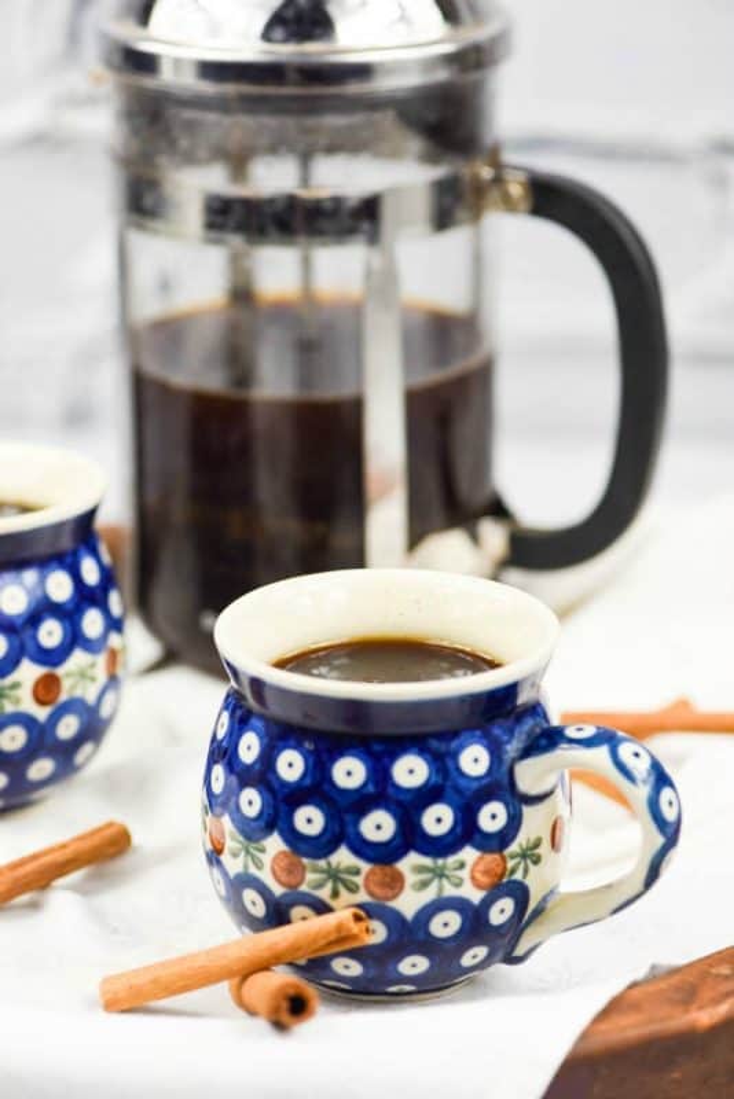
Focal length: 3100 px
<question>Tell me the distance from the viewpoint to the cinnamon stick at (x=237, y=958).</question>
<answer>74.1 centimetres</answer>
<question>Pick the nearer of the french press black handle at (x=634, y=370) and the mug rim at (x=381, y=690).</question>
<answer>the mug rim</answer>
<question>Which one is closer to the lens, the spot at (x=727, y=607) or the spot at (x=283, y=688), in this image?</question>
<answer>the spot at (x=283, y=688)</answer>
